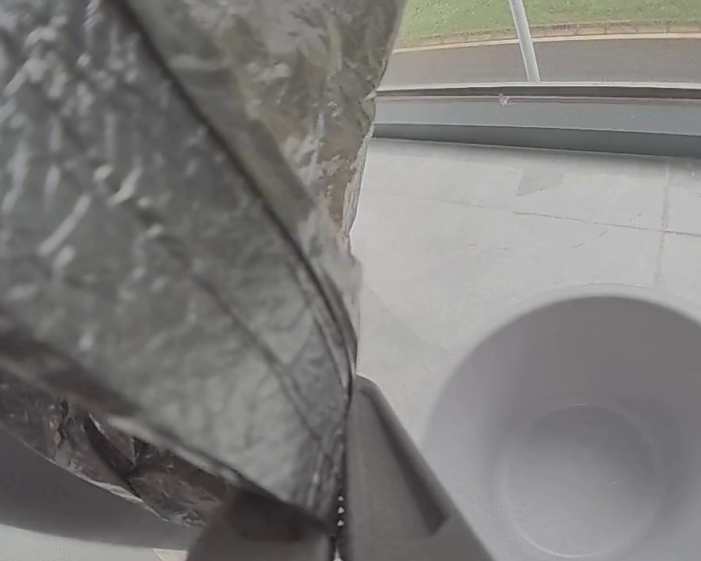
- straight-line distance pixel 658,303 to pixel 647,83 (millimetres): 454
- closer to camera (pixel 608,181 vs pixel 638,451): pixel 638,451
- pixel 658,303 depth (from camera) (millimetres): 236
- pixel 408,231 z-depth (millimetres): 644
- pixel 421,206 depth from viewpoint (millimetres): 656
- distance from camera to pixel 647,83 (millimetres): 487
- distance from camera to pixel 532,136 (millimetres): 586
